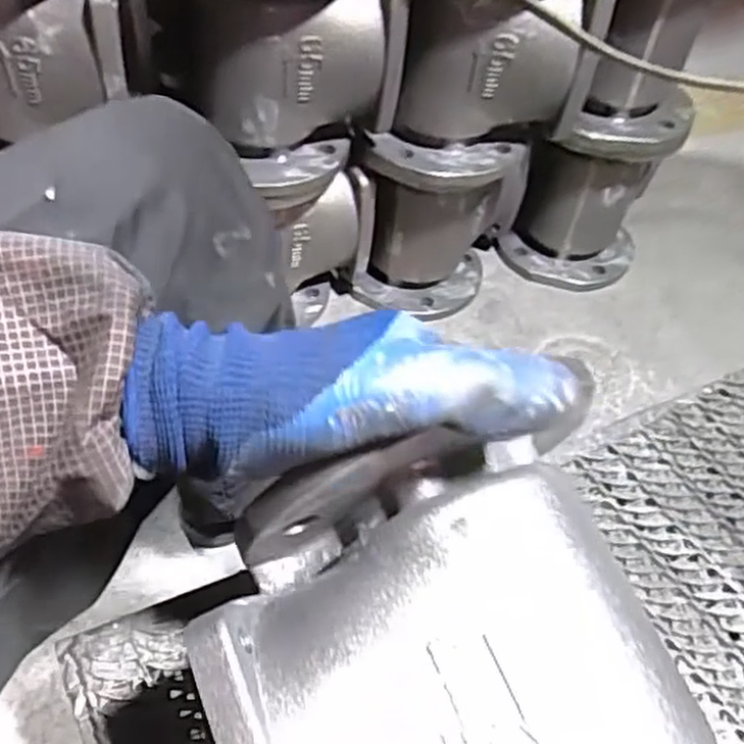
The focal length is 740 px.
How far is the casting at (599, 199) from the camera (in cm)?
87.5
